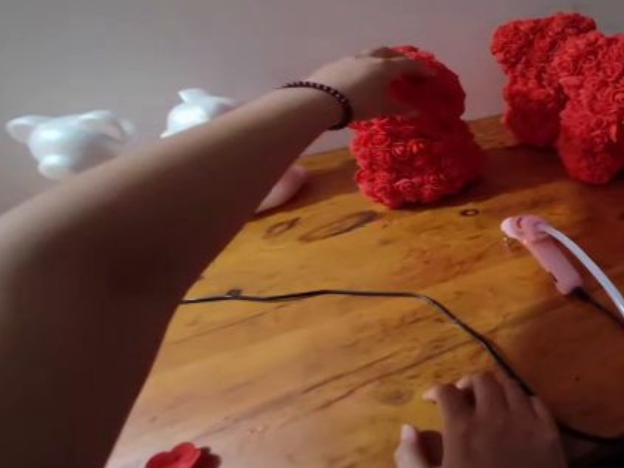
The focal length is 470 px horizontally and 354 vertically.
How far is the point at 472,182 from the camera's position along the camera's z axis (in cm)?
61.6

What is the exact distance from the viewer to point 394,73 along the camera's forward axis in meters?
0.429

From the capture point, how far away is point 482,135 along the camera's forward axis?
29.22 inches

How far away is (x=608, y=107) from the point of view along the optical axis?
1.436ft

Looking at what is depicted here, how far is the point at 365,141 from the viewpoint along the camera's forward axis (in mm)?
562

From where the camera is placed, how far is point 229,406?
467 mm

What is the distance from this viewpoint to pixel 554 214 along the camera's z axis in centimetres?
51.4

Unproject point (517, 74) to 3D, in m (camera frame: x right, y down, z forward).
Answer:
(0.254, -0.290, 0.577)

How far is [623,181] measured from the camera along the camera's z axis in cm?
51.0

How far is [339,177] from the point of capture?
751 mm

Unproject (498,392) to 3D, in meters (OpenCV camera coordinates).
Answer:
(0.127, 0.155, 0.336)

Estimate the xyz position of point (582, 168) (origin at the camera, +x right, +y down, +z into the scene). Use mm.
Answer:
(315, -106, 515)
